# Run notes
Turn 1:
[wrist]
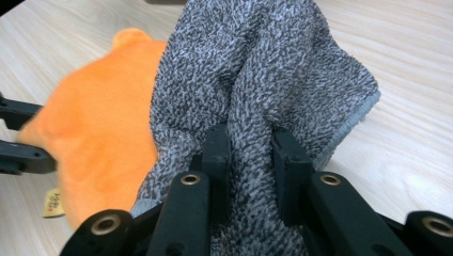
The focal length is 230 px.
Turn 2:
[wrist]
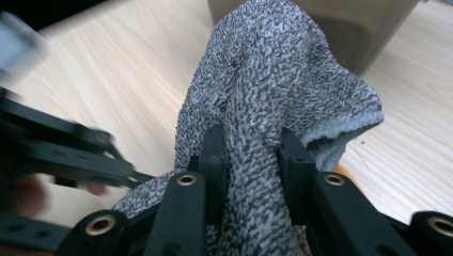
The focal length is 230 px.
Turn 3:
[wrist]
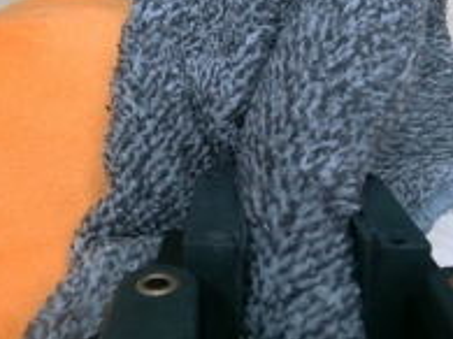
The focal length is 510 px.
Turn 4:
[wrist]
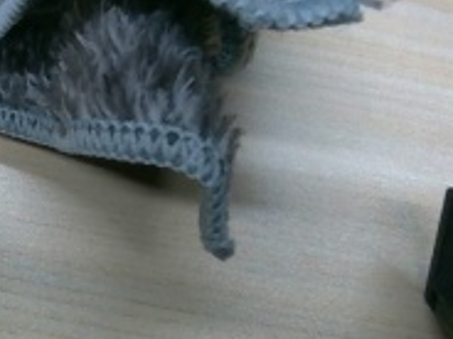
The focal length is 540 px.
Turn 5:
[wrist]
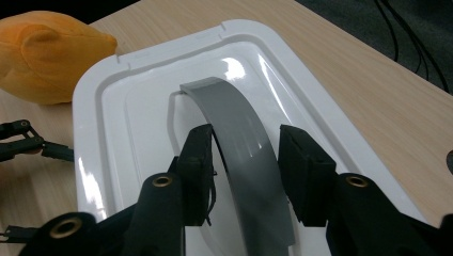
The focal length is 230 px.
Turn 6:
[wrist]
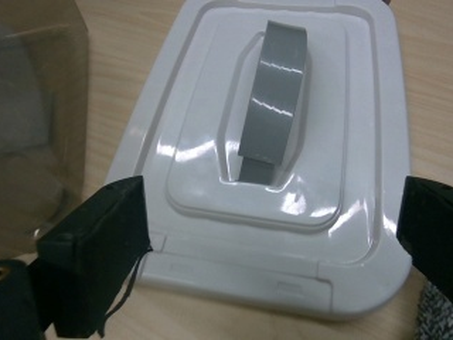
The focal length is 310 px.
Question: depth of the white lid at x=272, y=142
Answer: approx. 16.3 cm

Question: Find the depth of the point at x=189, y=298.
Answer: approx. 15.7 cm

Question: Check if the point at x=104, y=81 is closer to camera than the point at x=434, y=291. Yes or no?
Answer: no

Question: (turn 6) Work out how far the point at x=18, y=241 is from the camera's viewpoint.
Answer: approx. 18.1 cm

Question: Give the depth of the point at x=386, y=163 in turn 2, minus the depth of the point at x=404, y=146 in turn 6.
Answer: 4.6 cm

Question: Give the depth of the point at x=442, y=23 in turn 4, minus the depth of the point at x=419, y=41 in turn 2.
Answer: -16.6 cm

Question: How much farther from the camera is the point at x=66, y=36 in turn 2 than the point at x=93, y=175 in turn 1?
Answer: 25.4 cm

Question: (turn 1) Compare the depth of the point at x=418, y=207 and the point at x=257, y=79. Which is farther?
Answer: the point at x=418, y=207

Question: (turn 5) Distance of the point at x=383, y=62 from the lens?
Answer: approx. 34.9 cm

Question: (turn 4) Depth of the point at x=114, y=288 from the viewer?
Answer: approx. 9.7 cm

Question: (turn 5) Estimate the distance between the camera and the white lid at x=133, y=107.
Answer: approx. 21.9 cm

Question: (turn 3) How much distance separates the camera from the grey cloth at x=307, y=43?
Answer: approx. 8.5 cm

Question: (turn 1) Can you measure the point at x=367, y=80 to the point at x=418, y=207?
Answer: approx. 11.5 cm

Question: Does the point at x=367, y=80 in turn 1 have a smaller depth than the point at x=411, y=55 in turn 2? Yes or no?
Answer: yes

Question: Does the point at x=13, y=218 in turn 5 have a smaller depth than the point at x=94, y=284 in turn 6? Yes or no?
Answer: no

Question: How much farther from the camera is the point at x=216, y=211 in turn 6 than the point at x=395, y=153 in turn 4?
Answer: 4.8 cm

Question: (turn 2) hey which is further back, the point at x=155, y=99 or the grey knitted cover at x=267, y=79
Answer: the point at x=155, y=99

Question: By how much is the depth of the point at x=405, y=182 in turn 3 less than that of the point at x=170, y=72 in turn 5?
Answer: 11.8 cm

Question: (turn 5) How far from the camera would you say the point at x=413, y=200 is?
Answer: approx. 25.1 cm

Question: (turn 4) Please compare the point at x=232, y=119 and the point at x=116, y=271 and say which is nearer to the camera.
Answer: the point at x=116, y=271

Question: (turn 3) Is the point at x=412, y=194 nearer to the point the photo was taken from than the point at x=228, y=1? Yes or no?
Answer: no

